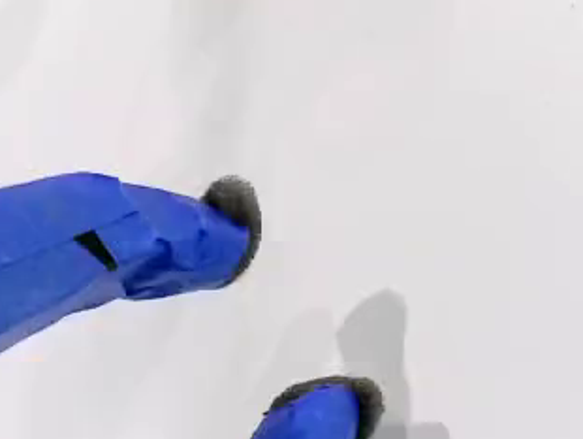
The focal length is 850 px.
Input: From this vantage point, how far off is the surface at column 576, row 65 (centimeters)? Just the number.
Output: 15.3
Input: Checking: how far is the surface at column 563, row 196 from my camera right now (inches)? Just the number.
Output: 5.8
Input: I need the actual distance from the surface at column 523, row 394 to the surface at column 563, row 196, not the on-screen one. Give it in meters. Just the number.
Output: 0.036
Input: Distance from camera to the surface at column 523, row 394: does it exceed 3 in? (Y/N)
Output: Y
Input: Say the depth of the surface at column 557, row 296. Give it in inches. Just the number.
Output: 5.7
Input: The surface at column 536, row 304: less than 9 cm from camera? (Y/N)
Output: N
